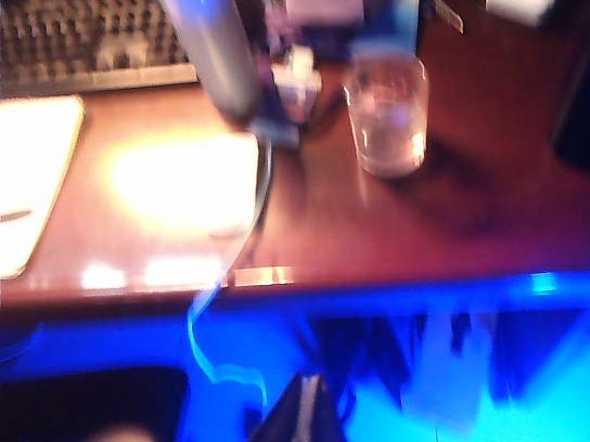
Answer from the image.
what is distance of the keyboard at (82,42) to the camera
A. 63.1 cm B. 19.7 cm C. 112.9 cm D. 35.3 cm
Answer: A.
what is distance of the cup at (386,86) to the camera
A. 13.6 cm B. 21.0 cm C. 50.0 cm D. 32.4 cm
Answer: C.
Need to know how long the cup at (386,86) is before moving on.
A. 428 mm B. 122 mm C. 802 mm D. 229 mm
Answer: B.
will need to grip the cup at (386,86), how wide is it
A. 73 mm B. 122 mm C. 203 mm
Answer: A.
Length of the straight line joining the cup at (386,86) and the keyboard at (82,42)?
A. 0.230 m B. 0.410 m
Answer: B.
